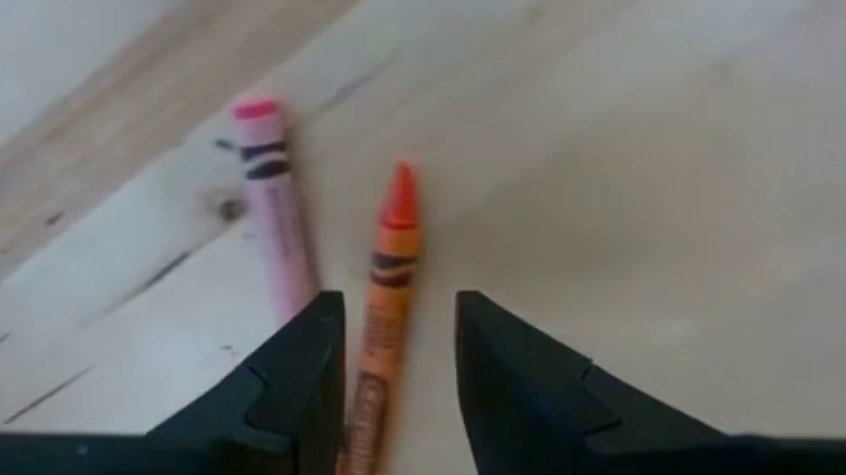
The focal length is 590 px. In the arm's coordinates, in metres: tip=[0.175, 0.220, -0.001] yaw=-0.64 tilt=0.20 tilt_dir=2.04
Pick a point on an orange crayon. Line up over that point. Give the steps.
Orange crayon: pixel (385, 324)
Spot straight below the gripper: (408, 307)
Gap right in the image ~ -0.004 m
Gap up in the image ~ -0.003 m
Image right, in the arm's axes = (cos(yaw), sin(yaw)) = (cos(-0.64), sin(-0.64)) = (0.802, -0.597)
Image up, in the arm's axes = (-sin(yaw), cos(yaw)) = (0.597, 0.802)
Move = gap right * image right + gap up * image up = -0.004 * (0.802, -0.597) + (-0.003) * (0.597, 0.802) = (-0.005, 0.000) m
Goal = tip + move = (0.175, 0.220) + (-0.005, 0.000) = (0.170, 0.220) m
Length of the move = sqrt((-0.005)**2 + 0.000**2) = 0.005 m
Lined up before moving (within 0.02 m)? 0.005 < 0.02, so yes
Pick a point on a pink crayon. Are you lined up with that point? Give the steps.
Pink crayon: pixel (273, 199)
Spot straight below the gripper: (408, 307)
Gap right in the image ~ -0.027 m
Gap up in the image ~ 0.021 m
Image right, in the arm's axes = (cos(yaw), sin(yaw)) = (cos(-0.64), sin(-0.64)) = (0.802, -0.597)
Image up, in the arm's axes = (-sin(yaw), cos(yaw)) = (0.597, 0.802)
Move = gap right * image right + gap up * image up = -0.027 * (0.802, -0.597) + 0.021 * (0.597, 0.802) = (-0.009, 0.033) m
Goal = tip + move = (0.175, 0.220) + (-0.009, 0.033) = (0.166, 0.253) m
Length of the move = sqrt((-0.009)**2 + 0.033**2) = 0.034 m
Lined up (within 0.02 m)? 0.034 >= 0.02, so no
